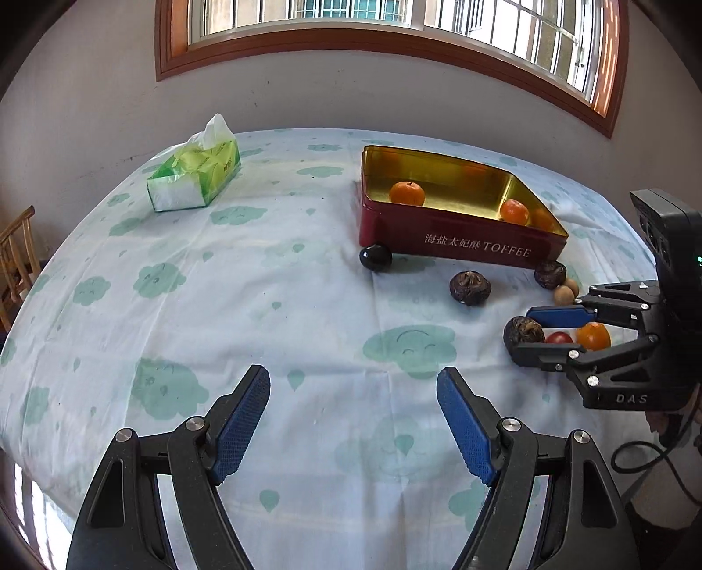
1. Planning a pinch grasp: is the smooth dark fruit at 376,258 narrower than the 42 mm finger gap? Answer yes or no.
yes
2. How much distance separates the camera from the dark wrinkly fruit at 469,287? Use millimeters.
204 mm
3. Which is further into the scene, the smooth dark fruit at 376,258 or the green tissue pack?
the green tissue pack
